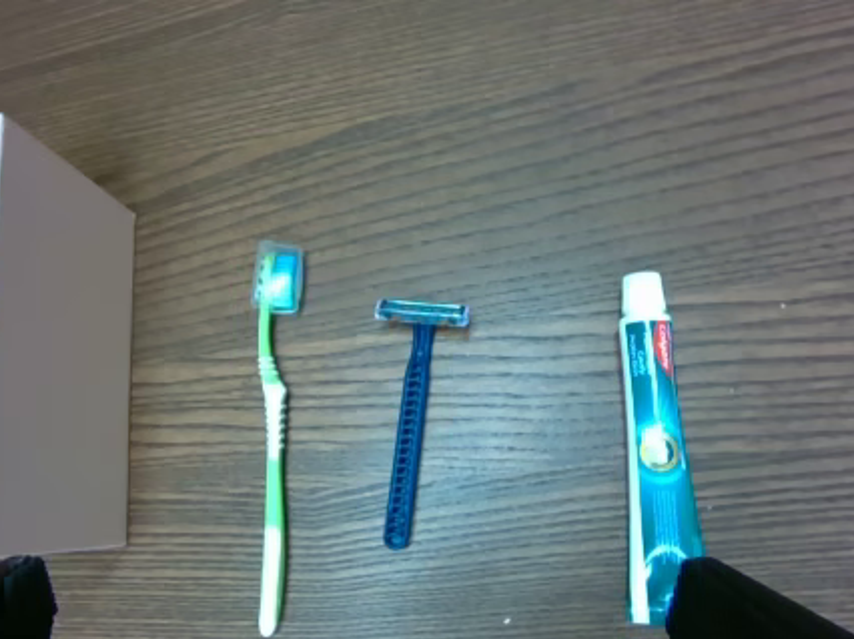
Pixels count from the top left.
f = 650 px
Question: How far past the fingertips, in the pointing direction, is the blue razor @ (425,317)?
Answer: 213 millimetres

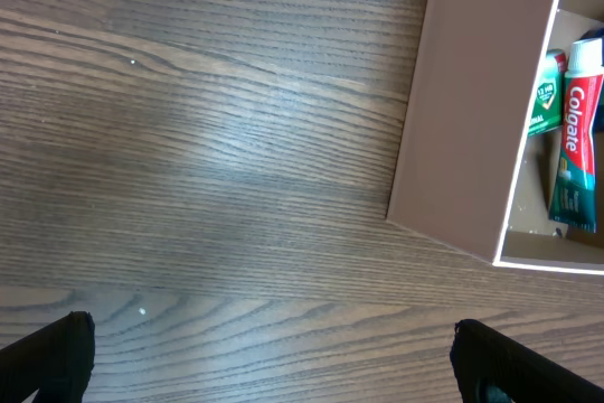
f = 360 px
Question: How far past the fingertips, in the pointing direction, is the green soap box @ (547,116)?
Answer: 194 millimetres

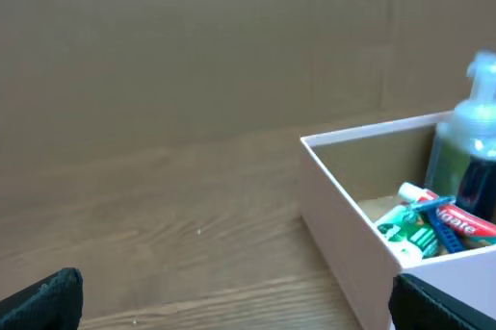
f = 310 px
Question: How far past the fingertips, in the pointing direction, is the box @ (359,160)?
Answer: 253 millimetres

